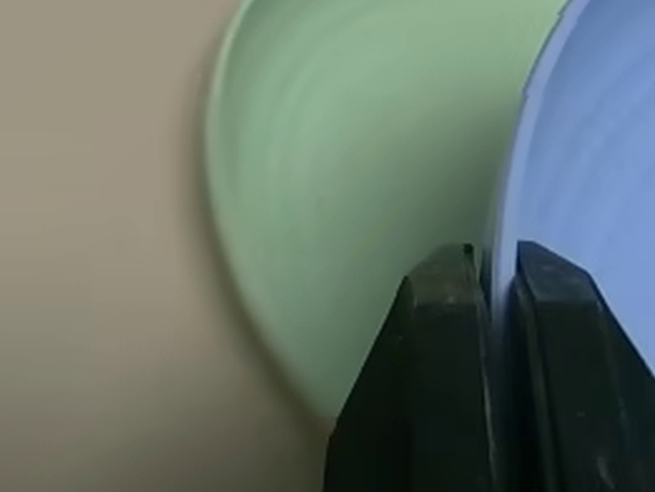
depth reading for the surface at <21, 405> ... 19.5 centimeters.
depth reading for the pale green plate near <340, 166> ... 24.1 centimeters.
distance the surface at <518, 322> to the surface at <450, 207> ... 14.3 centimeters.
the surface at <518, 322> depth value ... 10.2 centimeters.
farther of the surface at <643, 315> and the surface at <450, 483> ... The surface at <643, 315>.
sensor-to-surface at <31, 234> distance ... 21.6 centimeters.
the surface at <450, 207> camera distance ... 24.3 centimeters.
